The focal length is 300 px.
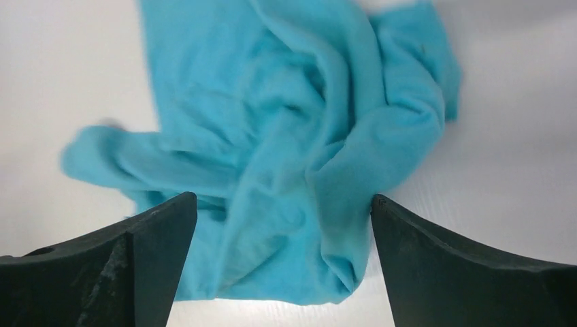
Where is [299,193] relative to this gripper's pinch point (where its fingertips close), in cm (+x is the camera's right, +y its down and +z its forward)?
(0.9, 0.3, 5.8)

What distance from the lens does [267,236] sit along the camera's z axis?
22.6 cm

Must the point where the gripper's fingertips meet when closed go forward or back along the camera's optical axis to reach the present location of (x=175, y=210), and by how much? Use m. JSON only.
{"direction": "back", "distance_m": 0.026}

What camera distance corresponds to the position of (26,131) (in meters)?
0.365

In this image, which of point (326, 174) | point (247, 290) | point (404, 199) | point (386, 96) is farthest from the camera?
point (247, 290)

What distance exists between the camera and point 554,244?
202 millimetres

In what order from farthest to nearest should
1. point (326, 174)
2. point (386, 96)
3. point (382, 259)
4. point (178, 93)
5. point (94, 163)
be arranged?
1. point (94, 163)
2. point (178, 93)
3. point (386, 96)
4. point (326, 174)
5. point (382, 259)

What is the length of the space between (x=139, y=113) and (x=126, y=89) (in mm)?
30

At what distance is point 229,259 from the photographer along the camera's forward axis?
0.764 feet

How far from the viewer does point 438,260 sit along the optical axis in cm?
7.9

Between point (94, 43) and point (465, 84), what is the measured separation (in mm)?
368

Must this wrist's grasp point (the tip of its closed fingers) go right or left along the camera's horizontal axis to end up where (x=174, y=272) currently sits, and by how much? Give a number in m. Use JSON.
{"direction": "left", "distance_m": 0.044}

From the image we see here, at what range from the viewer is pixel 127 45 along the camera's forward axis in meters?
0.307

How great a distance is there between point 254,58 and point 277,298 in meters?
0.210

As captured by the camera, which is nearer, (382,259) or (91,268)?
(91,268)

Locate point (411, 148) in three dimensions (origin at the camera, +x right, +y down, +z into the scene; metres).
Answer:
(0.073, -0.009, 0.181)

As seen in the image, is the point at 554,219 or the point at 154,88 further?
the point at 154,88

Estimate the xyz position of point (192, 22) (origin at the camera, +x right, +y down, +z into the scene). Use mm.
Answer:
(-96, -133, 280)

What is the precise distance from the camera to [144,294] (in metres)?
0.097

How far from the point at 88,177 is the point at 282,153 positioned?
0.245 meters

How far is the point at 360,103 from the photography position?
0.202 m

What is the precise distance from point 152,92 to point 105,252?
0.260 meters

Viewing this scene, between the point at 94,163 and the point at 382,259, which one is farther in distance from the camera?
the point at 94,163

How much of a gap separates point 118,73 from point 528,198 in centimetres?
38.8

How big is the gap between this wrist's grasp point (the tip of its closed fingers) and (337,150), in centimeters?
6.1

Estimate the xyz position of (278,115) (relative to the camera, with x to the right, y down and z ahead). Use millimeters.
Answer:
(-11, -35, 221)

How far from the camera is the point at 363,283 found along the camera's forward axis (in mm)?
245
